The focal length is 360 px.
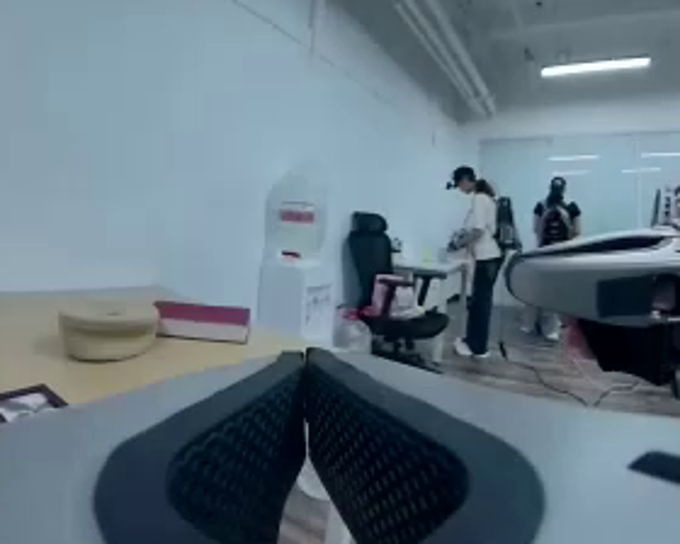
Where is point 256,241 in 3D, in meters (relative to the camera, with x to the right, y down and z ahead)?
(-0.429, -0.147, 1.861)

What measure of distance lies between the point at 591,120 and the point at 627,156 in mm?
667

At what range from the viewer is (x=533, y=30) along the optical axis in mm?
3518

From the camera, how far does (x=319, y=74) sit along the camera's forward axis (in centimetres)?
210.1

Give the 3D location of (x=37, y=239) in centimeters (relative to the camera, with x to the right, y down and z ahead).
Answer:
(-98.3, -5.4, 97.5)

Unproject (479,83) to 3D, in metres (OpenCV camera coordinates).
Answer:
(1.626, -2.013, 3.645)

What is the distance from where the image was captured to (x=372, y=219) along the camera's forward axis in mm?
2676

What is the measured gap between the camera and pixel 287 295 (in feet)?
6.012

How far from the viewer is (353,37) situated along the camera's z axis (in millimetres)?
2386

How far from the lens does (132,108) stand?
1.156m

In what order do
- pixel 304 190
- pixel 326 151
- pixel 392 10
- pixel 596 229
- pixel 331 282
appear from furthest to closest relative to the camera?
pixel 596 229, pixel 392 10, pixel 326 151, pixel 331 282, pixel 304 190

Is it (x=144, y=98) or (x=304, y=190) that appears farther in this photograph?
(x=304, y=190)

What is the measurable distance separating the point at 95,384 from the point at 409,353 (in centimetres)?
230.9

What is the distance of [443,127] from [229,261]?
3.637 meters

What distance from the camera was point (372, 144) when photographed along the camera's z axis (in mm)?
2795

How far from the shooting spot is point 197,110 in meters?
1.410

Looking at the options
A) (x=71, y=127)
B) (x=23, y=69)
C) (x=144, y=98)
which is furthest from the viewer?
(x=144, y=98)

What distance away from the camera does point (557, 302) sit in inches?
7.61

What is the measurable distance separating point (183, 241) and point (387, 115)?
221.7 cm

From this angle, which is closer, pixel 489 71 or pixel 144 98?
pixel 144 98

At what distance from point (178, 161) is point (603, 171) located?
5.036 meters

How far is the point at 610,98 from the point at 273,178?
188.17 inches
